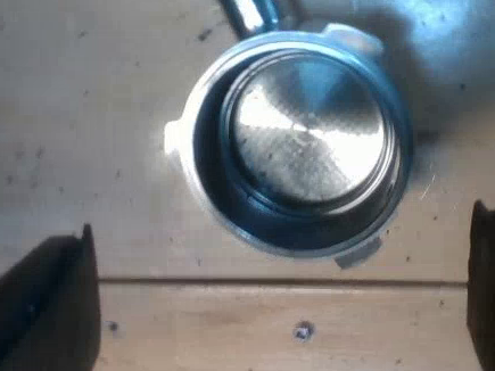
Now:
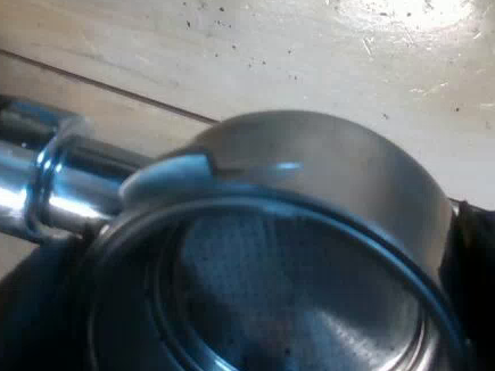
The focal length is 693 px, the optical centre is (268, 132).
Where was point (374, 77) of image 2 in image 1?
hidden
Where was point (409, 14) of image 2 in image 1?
hidden
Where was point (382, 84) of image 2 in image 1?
hidden
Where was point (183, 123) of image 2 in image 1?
hidden
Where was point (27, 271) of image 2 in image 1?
on the gripper
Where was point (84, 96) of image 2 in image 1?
out of view
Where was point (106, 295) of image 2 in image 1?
on the gripper
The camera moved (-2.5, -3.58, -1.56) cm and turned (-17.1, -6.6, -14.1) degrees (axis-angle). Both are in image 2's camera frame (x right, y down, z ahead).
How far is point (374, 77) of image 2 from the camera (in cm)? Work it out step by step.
In image 1: hidden, so can't triangulate
Depth ≈ 23.3 cm
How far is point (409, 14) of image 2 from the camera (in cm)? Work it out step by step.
In image 1: hidden, so can't triangulate
Depth ≈ 21.9 cm
